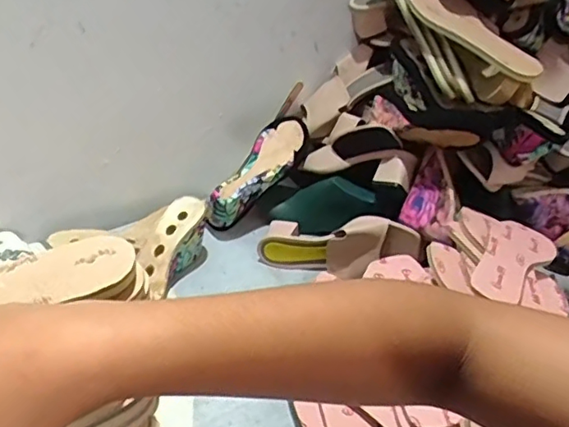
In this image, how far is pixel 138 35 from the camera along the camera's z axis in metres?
0.846

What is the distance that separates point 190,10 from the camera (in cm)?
87.0

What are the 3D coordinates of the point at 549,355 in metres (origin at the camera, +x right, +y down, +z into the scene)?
(0.126, 0.067, 0.272)

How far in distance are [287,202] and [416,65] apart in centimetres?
29.7

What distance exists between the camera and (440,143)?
830 millimetres

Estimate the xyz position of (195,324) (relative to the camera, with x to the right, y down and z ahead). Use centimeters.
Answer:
(-3.7, 4.6, 24.0)

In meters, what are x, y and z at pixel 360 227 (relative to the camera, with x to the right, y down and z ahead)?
(0.110, 0.021, 0.830)

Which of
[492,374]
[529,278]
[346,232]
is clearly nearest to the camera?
[492,374]

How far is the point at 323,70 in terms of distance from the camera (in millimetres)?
1062

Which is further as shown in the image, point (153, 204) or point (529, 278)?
point (153, 204)

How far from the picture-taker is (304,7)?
0.958m

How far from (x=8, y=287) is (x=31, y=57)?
534 mm

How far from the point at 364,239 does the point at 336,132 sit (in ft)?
0.682

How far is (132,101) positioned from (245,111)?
0.701 ft

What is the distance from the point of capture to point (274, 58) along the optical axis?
3.292 ft

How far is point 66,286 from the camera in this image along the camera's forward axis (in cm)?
34.1

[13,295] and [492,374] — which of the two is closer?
[492,374]

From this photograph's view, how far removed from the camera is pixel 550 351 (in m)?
0.274

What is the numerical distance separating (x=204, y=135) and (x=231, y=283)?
274mm

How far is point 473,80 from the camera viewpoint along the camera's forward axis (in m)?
0.882

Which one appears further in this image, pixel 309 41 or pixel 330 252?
pixel 309 41

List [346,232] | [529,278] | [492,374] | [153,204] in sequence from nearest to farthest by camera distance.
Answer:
[492,374] → [529,278] → [346,232] → [153,204]

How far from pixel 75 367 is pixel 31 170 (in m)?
0.715
